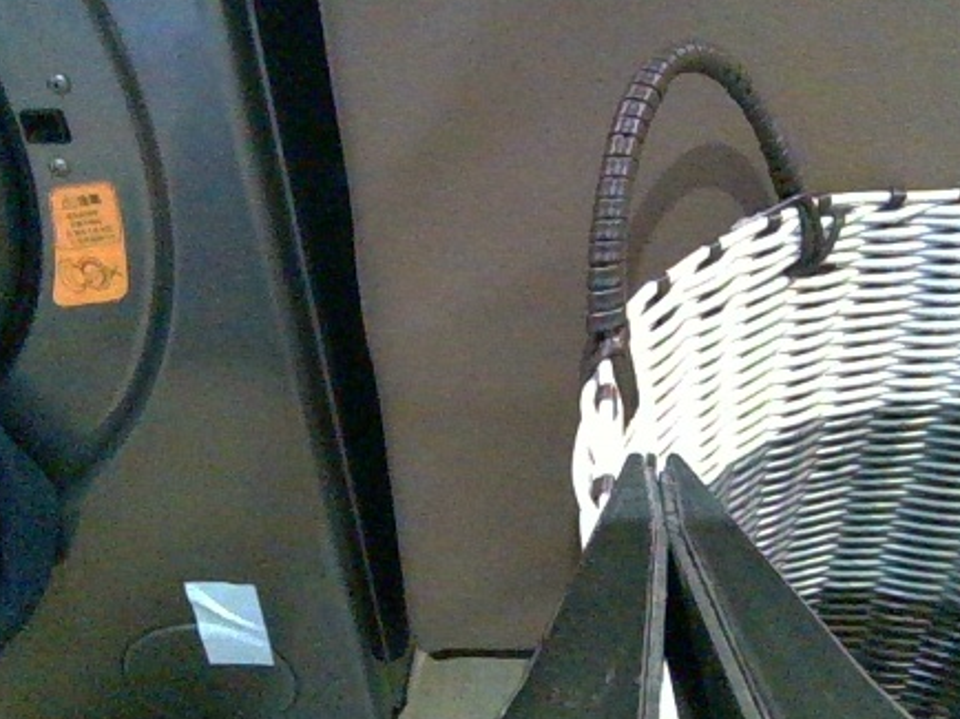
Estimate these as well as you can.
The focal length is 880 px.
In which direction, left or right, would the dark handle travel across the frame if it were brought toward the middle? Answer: left
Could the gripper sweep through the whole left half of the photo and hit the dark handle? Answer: no
